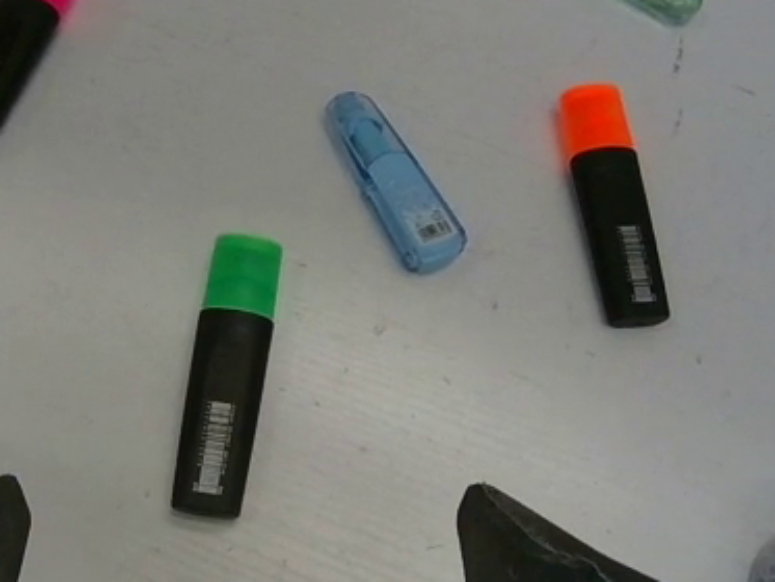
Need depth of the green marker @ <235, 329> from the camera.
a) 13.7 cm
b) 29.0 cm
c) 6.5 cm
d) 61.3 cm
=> b
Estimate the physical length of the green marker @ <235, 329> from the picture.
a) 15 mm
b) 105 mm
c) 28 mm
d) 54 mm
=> b
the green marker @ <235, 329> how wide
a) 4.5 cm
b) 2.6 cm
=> b
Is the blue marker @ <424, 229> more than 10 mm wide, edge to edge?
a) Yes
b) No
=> a
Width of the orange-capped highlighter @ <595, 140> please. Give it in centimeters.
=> 2.5 cm
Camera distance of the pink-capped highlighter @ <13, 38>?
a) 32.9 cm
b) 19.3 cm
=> a
